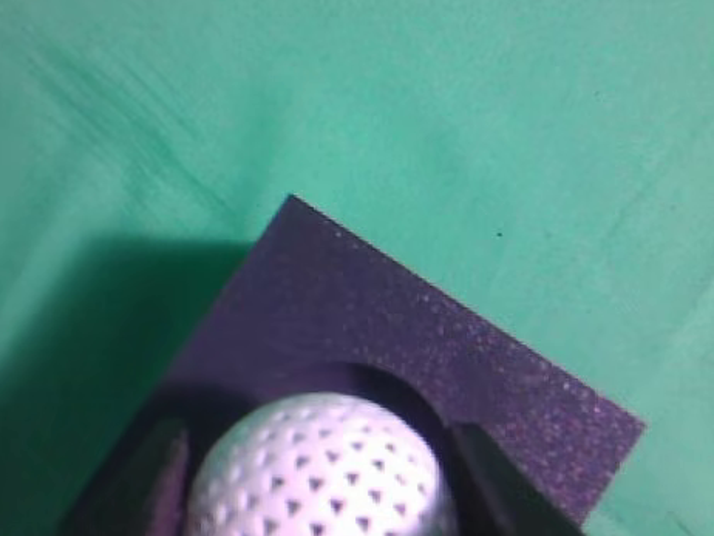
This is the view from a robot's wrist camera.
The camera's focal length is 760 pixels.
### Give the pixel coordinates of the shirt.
I don't see the shirt anywhere in the frame.

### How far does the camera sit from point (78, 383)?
25.0 cm

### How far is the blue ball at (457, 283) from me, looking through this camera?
No blue ball in view, so I can't say.

